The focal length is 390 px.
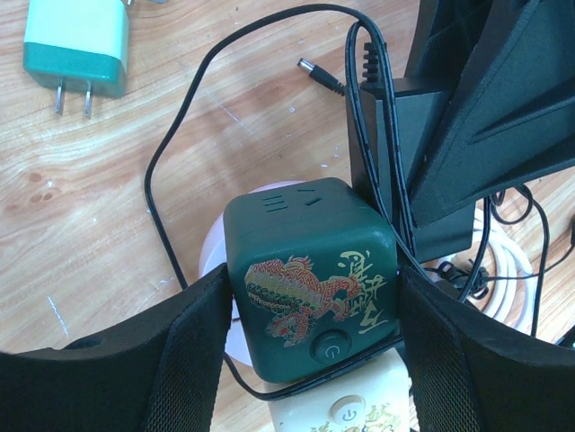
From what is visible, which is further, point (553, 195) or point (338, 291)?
point (553, 195)

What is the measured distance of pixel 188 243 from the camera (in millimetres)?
227

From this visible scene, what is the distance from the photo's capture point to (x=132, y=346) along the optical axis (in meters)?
0.07

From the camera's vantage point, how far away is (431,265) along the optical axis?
0.846ft

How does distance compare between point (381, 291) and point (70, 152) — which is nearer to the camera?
point (381, 291)

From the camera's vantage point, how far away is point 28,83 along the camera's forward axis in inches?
8.36

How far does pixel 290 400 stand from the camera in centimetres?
14.0

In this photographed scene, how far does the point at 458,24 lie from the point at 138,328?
14.8cm

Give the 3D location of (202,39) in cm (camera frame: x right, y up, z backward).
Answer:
(-5.0, 10.4, -23.4)

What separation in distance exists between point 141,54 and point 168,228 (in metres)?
0.10

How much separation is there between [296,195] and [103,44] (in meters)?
0.13

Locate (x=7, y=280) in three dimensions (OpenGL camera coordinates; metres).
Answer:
(-0.141, -0.033, -0.207)

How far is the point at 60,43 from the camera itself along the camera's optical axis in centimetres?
19.2

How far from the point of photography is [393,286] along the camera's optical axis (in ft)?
0.42

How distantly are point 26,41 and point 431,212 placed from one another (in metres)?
0.20

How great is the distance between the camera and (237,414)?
0.753 feet

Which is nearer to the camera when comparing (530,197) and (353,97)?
(353,97)

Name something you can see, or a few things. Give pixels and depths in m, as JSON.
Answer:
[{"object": "teal charger", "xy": [79, 46], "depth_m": 0.193}, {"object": "cream cube socket", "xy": [349, 406], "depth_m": 0.140}]
